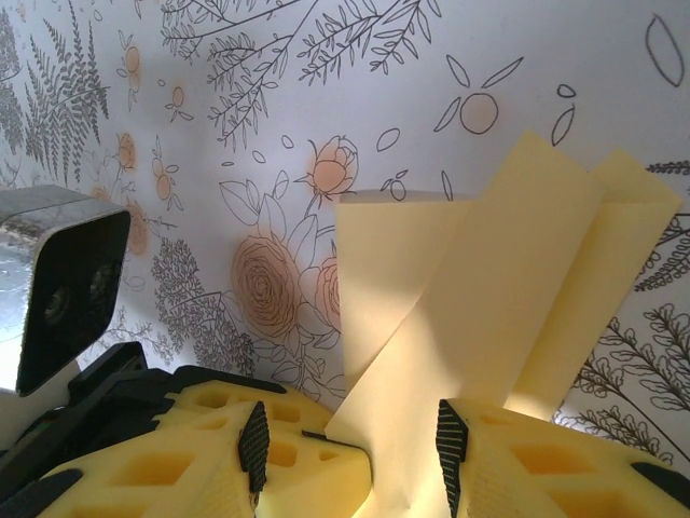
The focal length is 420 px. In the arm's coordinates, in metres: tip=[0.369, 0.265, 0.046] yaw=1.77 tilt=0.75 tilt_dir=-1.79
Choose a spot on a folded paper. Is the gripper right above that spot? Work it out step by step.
Folded paper: pixel (485, 281)
Spot straight below the gripper: (419, 376)
Offset right in the image: about 0.018 m
Offset up in the image: about 0.029 m
Image right, in the arm's axes = (cos(yaw), sin(yaw)) = (cos(1.77), sin(1.77)) = (-0.198, 0.980)
Image up, in the arm's axes = (-sin(yaw), cos(yaw)) = (-0.980, -0.198)
Move = offset right * image right + offset up * image up = 0.018 * (-0.198, 0.980) + 0.029 * (-0.980, -0.198) = (-0.032, 0.012) m
Goal = tip + move = (0.369, 0.265) + (-0.032, 0.012) = (0.337, 0.277) m
Distance to move = sqrt((-0.032)^2 + 0.012^2) = 0.034 m
Lined up (within 0.02 m)? 0.034 >= 0.02, so no
